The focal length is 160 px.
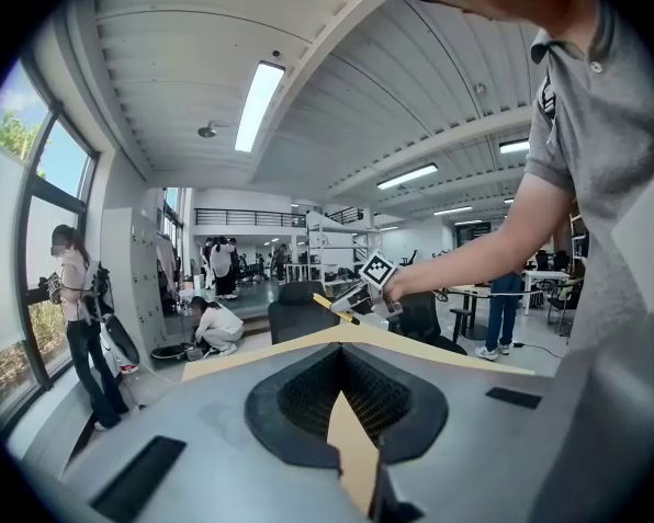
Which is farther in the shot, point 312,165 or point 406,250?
point 406,250

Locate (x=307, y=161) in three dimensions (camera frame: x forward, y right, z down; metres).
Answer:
(2.763, -0.360, -1.803)

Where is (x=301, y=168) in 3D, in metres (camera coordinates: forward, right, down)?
(2.990, -0.511, -1.805)

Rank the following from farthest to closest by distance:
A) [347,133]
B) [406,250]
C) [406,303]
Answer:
1. [406,250]
2. [347,133]
3. [406,303]

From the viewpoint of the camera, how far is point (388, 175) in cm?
330.1

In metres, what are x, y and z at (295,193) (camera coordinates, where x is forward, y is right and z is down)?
(3.682, -0.728, -1.568)

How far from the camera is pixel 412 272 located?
1.211 ft

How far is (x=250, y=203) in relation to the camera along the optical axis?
7638 millimetres

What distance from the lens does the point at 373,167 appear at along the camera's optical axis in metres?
2.862

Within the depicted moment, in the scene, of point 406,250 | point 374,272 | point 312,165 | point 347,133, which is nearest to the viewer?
point 374,272

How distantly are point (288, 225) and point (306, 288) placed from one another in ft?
24.223

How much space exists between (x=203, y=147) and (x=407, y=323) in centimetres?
354.6

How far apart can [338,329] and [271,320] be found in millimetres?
503

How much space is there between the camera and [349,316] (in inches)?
17.02

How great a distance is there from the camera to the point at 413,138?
201.2cm

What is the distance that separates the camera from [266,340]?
236.3cm

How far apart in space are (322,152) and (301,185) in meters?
1.268

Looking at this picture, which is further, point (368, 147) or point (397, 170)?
point (397, 170)

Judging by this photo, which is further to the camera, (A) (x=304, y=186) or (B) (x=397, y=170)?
(A) (x=304, y=186)

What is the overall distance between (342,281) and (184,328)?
10.795ft

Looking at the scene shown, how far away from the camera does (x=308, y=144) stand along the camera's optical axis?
2.256m

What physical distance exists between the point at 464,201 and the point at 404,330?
5.280 m

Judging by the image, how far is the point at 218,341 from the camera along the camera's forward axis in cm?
195.1
